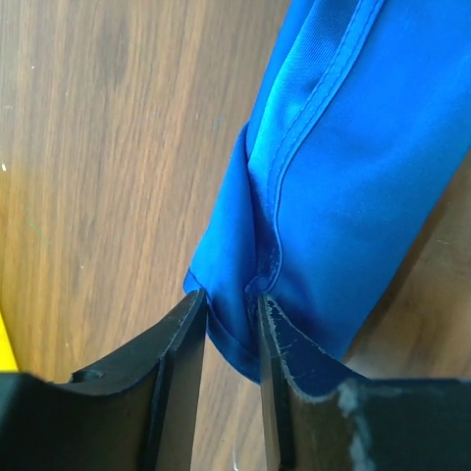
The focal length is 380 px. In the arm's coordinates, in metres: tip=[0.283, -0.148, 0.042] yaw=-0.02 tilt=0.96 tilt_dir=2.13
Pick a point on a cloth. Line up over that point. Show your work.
Cloth: pixel (380, 92)
Going straight down, the gripper lands at: (273, 289)
Offset right in the picture ≈ 0.051 m
Offset up in the picture ≈ 0.074 m
Picture right, in the arm's axes = (cos(yaw), sin(yaw)) = (cos(-0.02), sin(-0.02)) = (1.000, -0.020)
Picture up, in the arm's axes = (-sin(yaw), cos(yaw)) = (0.020, 1.000)
Move = offset right × picture right + offset up × picture up = 0.051 × (1.000, -0.020) + 0.074 × (0.020, 1.000) = (0.052, 0.073) m
New position = tip + move = (0.283, -0.148) + (0.052, 0.073) = (0.335, -0.075) m
Length of the move = √(0.052² + 0.073²) = 0.090 m
Lined up to begin with (within 0.02 m)? 0.090 ≥ 0.02, so no
